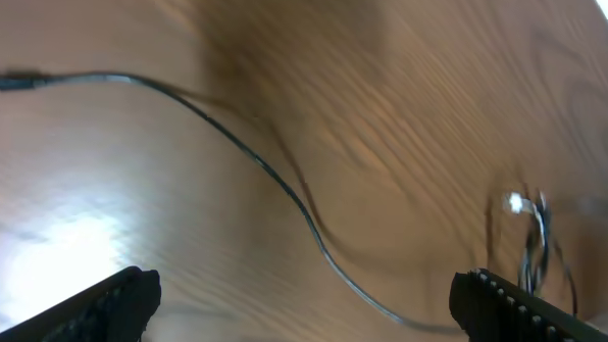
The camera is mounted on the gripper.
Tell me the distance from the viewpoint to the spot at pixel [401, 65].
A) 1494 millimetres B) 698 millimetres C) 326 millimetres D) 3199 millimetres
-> C
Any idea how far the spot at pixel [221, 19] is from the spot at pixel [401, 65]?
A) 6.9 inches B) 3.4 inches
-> A
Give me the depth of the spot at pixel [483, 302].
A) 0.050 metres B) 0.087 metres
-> B
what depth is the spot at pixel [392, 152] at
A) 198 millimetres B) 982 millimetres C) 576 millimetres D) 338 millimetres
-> D
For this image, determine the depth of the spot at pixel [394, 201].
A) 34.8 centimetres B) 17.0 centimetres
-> A
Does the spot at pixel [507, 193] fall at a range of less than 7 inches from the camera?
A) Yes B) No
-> B
